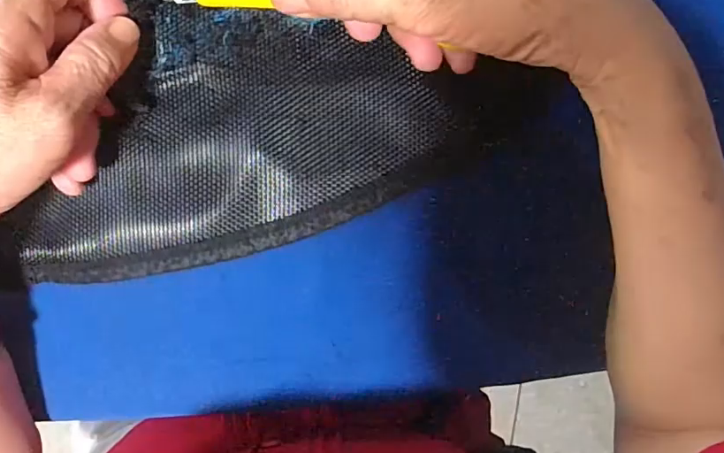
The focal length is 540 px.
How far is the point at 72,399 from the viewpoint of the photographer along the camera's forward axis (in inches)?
9.79

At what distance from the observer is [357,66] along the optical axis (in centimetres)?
24.7

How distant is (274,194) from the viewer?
0.247 m

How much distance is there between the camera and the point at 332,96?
24.6 centimetres

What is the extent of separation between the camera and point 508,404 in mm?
1057

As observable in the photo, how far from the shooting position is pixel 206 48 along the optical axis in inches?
9.15

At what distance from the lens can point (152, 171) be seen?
0.235 meters

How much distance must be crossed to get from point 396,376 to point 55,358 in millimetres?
181

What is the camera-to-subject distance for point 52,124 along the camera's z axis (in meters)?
0.166

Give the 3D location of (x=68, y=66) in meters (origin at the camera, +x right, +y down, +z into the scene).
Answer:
(-0.105, -0.066, 0.179)

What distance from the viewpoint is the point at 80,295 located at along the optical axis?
0.787 ft

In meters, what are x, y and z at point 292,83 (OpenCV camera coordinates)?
(-0.029, -0.066, 0.242)

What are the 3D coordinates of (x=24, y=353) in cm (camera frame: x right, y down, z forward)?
(-17.7, 6.5, 23.9)
